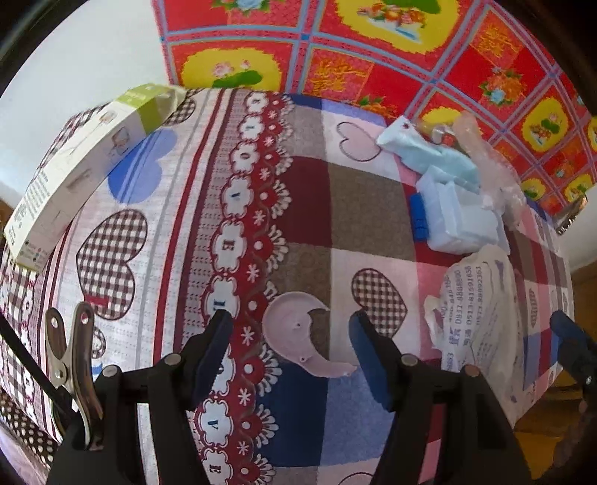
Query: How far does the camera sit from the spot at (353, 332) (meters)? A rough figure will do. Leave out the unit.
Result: 0.11
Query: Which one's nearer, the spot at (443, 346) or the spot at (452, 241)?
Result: spot at (443, 346)
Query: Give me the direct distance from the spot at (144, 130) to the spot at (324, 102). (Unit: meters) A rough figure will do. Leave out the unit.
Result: 0.19
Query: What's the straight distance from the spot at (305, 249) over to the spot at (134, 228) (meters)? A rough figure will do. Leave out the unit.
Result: 0.13
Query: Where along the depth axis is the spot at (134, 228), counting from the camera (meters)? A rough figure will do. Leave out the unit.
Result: 0.14
